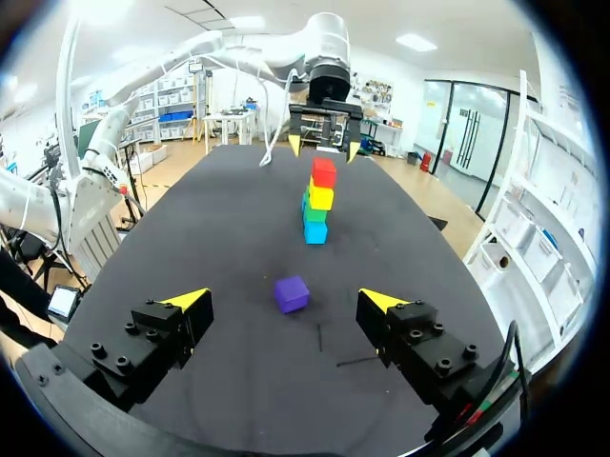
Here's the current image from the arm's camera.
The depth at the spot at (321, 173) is 28.9 centimetres.
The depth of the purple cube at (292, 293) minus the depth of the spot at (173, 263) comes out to -4.8 centimetres.
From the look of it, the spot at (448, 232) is 185.0 centimetres from the camera.
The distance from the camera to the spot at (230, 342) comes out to 18.0 centimetres.
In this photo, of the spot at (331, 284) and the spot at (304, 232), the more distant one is the spot at (304, 232).
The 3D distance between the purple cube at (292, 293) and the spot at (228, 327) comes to 8.3 centimetres.
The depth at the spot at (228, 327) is 19.4 centimetres.
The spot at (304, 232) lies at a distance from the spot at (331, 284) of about 11.6 centimetres.
